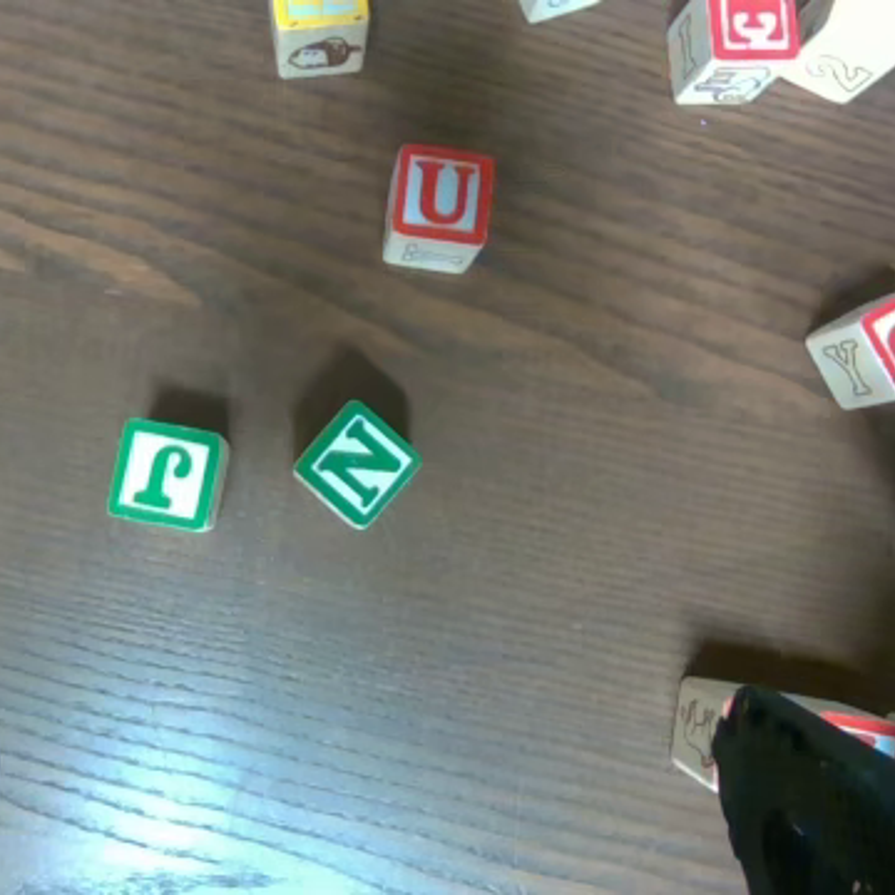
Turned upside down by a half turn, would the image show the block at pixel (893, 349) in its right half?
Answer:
no
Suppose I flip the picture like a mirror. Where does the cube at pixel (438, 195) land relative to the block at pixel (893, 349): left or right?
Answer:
right
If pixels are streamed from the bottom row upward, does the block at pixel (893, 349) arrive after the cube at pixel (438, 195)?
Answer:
no
